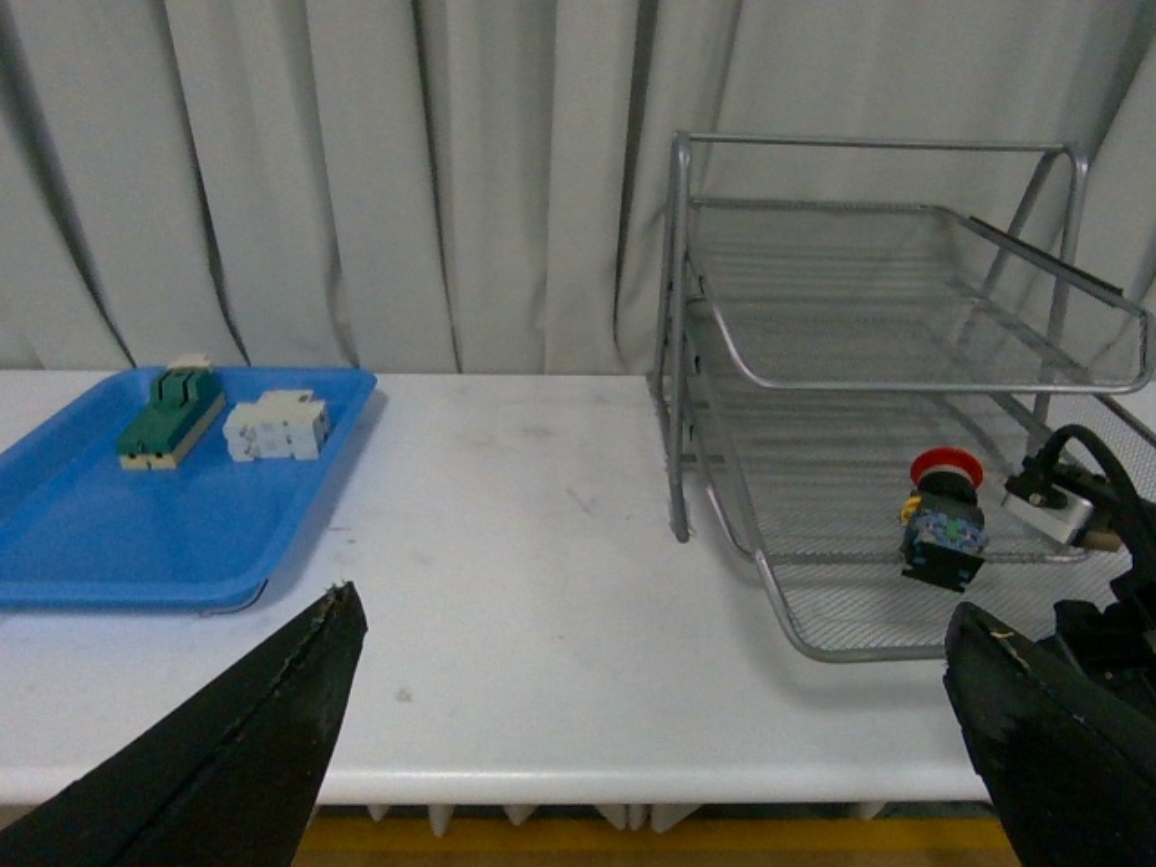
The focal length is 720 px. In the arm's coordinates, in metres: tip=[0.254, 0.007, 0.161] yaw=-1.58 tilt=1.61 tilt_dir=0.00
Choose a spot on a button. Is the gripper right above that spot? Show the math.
Button: at (943, 515)
Where the gripper would land: below the image
Offset right in the image ≈ 0.188 m
Offset up in the image ≈ 0.238 m
Image right, in the arm's axes = (cos(yaw), sin(yaw)) = (cos(-1.58), sin(-1.58)) = (-0.009, -1.000)
Image up, in the arm's axes = (-sin(yaw), cos(yaw)) = (1.000, -0.009)
Move = offset right × image right + offset up × image up = 0.188 × (-0.009, -1.000) + 0.238 × (1.000, -0.009) = (0.236, -0.190) m
Target = tip + move = (0.254, 0.007) + (0.236, -0.190) = (0.490, -0.183) m
Distance to move = √(0.236² + (-0.190)²) = 0.303 m
Lined up (within 0.02 m)? 0.303 ≥ 0.02, so no
